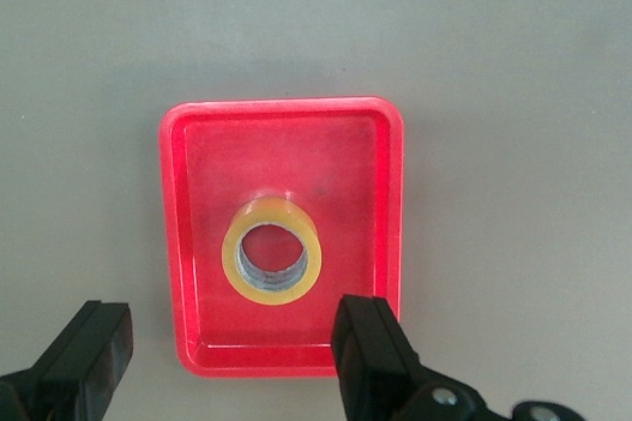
Is a small cleared corner of the counter enough for the red tray at 325,154 if it's enough for the tape?
no
If a slot were cut just big enough for the red tray at 325,154 to pass through lying flat, could the tape also pass through it?
yes
